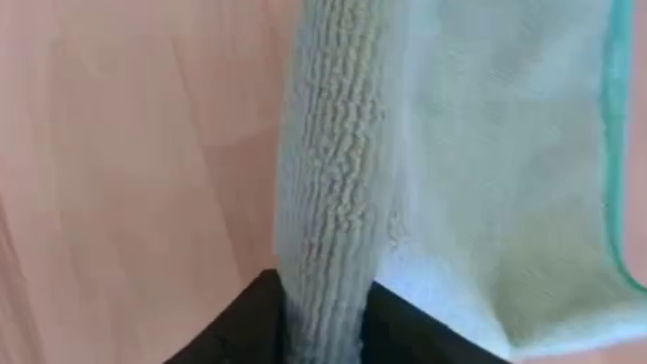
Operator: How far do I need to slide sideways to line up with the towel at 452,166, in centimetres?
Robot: Right by 6.4 cm.
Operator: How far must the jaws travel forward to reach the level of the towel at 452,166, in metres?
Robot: 0.091 m.
